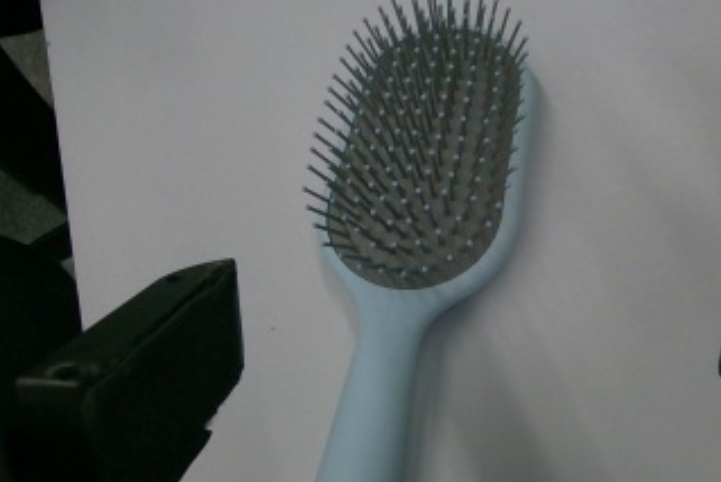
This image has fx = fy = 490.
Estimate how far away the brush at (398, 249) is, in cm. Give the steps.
Real span ≈ 6.0 cm
Opposite edges: (323, 242), (503, 260)
Span in the image = sqrt((503 - 323)^2 + (260 - 242)^2) = 181 px
Depth = focal length * real span / span in the image = 490 * 6.0 / 181 = 16.2 cm
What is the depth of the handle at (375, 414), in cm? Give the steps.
Real span ≈ 2.1 cm
Opposite edges: (339, 409), (409, 419)
Span in the image = sqrt((409 - 339)^2 + (419 - 409)^2) = 71 px
Depth = focal length * real span / span in the image = 490 * 2.1 / 71 = 14.5 cm
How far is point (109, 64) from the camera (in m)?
0.243
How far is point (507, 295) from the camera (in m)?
0.171
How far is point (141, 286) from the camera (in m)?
0.195
